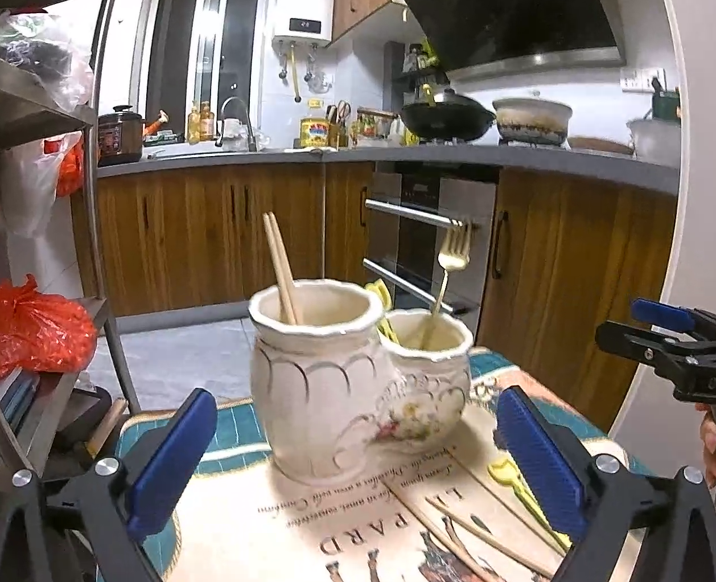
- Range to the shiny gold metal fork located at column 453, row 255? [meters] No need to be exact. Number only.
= 0.31
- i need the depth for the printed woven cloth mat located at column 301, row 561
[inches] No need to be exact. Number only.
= 7
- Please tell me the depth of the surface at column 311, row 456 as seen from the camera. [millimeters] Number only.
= 208
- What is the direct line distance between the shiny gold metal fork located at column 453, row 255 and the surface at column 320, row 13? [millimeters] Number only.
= 2123
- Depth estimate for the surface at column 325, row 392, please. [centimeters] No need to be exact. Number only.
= 19
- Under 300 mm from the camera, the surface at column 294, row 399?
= Yes.
